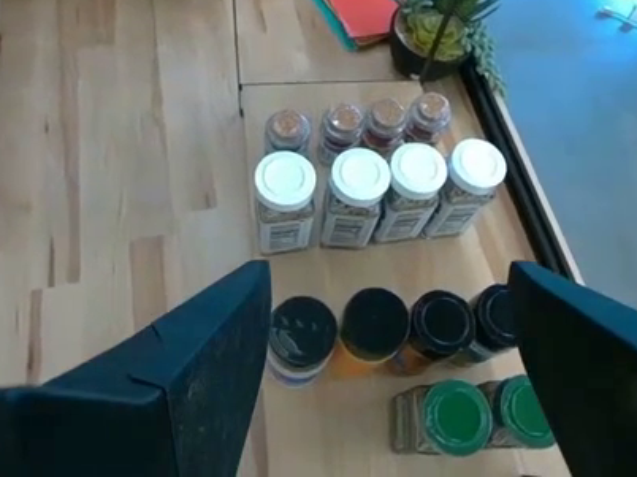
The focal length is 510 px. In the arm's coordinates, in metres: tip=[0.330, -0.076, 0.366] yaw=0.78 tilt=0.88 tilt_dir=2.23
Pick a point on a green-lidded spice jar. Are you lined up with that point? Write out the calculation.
Green-lidded spice jar: pixel (441, 419)
Where the gripper would land if lowered straight down: (296, 425)
Offset right in the picture ≈ 0.083 m
Offset up in the picture ≈ -0.005 m
Picture right, in the arm's axes = (cos(yaw), sin(yaw)) = (cos(0.78), sin(0.78)) = (0.711, 0.703)
Picture up, in the arm's axes = (-sin(yaw), cos(yaw)) = (-0.703, 0.711)
Move = offset right × picture right + offset up × picture up = 0.083 × (0.711, 0.703) + (-0.005) × (-0.703, 0.711) = (0.063, 0.055) m
Target = tip + move = (0.330, -0.076) + (0.063, 0.055) = (0.393, -0.021) m
Length of the move = √(0.063² + 0.055²) = 0.084 m
Lined up (within 0.02 m)? 0.084 ≥ 0.02, so no
